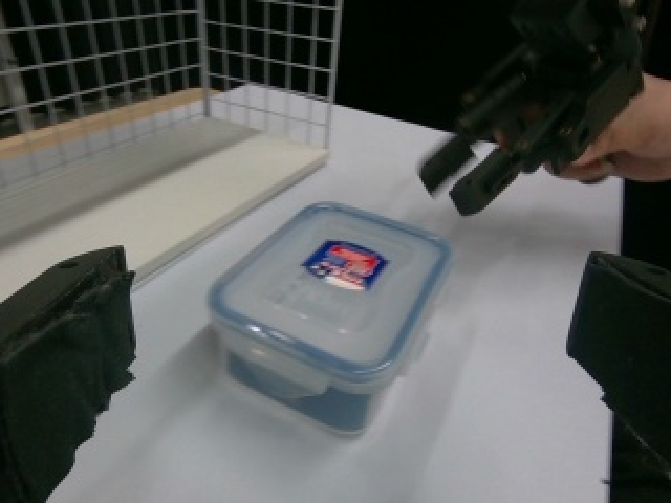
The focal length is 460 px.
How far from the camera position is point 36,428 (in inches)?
2.39

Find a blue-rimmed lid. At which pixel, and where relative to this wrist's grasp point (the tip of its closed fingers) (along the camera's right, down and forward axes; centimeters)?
(330, 313), offset (-0.5, 2.0, 8.8)

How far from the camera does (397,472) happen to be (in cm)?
19.7

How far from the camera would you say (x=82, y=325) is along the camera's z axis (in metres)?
0.070

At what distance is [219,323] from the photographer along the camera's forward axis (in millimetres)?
196

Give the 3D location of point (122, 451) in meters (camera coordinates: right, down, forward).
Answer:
(-0.092, 0.086, 0.189)

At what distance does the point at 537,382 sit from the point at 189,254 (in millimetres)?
228

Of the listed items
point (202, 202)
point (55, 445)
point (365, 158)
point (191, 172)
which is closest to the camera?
point (55, 445)

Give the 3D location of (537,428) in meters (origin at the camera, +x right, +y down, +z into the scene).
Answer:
(0.097, 0.086, 0.225)

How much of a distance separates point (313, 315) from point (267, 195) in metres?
0.200

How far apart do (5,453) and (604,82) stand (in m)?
0.297

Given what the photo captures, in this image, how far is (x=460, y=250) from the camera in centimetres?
35.3

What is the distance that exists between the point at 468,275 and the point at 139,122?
1.241 feet

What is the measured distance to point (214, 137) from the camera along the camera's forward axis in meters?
0.455

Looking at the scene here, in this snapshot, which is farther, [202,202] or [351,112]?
[351,112]

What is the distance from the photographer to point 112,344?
0.081 meters

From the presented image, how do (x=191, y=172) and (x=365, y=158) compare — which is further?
(x=365, y=158)

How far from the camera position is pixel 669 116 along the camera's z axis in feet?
0.992
